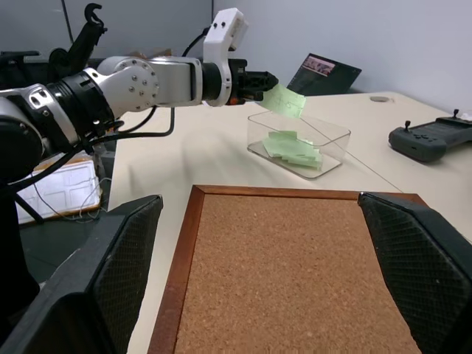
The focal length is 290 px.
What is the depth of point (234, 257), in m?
0.276
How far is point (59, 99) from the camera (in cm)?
26.7
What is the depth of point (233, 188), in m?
0.373
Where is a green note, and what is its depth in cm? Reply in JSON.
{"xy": [286, 100], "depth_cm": 43.7}
